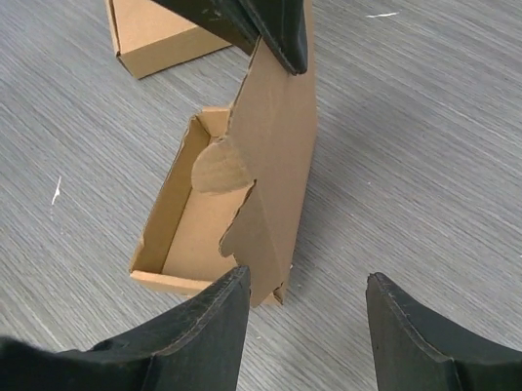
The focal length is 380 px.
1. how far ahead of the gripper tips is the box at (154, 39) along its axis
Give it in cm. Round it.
22 cm in the pointing direction.
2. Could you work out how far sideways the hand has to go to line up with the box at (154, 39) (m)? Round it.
It's 0.12 m left.
